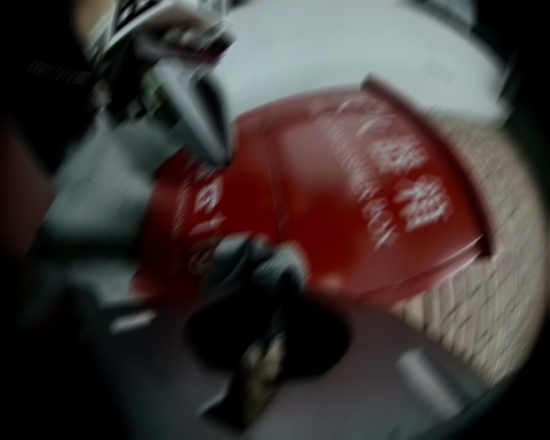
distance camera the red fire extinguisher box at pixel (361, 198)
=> approx. 10.4 cm
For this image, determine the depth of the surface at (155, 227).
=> approx. 19.6 cm
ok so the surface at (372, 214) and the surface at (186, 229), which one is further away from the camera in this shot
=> the surface at (186, 229)
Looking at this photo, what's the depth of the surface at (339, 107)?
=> approx. 15.0 cm
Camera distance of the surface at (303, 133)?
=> approx. 15.2 cm
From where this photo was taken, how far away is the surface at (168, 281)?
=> approx. 14.4 cm
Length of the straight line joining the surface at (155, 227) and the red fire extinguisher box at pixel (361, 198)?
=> approx. 31.7 cm
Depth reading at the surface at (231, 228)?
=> approx. 13.9 cm
